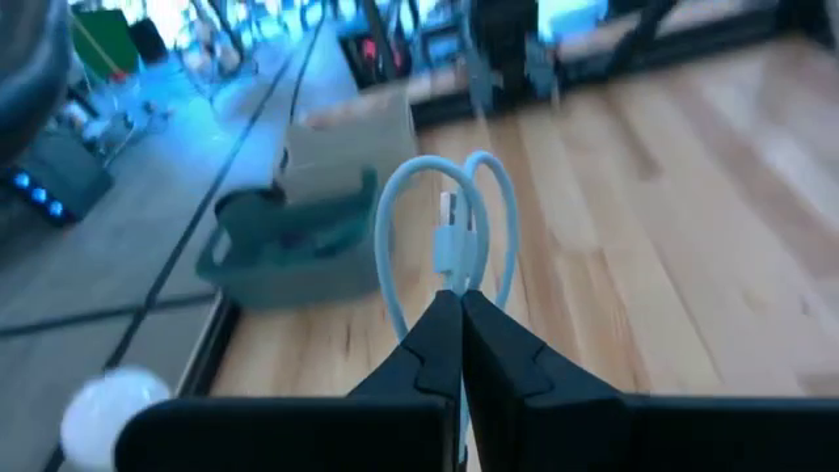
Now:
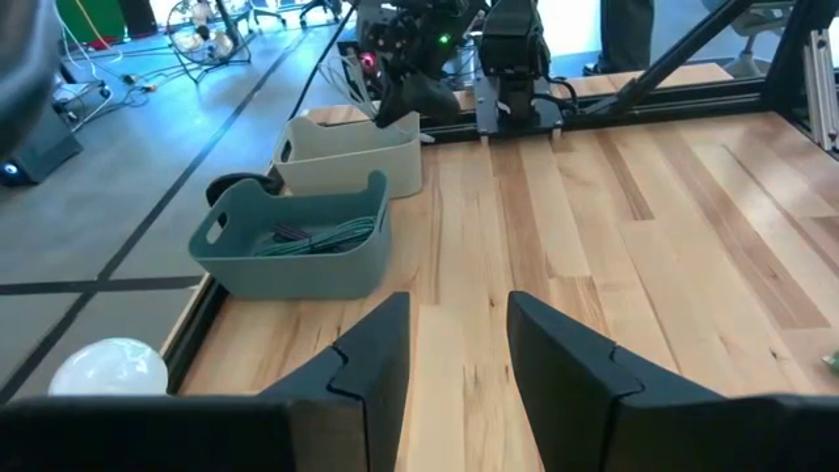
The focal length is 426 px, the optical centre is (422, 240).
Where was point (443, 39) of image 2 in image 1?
moved
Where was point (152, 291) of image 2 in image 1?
[195, 308]
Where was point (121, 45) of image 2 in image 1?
[137, 76]
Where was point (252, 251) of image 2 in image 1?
[257, 264]
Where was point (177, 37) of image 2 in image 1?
[186, 59]
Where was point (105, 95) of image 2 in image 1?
[129, 126]
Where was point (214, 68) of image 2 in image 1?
[225, 84]
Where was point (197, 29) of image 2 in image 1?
[203, 49]
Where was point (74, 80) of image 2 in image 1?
[99, 116]
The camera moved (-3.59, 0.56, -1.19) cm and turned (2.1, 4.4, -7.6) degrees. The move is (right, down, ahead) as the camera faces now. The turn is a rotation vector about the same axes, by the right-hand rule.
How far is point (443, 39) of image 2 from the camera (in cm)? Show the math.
In image 1: it moved, so can't triangulate
Depth by eye ≈ 43.0 cm
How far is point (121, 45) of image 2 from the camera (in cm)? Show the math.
In image 1: (137, 76)
Lens distortion: small
Without the rotation = (137, 76) rotated by (-2.1, -4.4, 7.6) degrees = (117, 46)
Disparity in x = 117 − 121 = -4 px, too small to triangulate
Depth by eye ≈ 434.2 cm
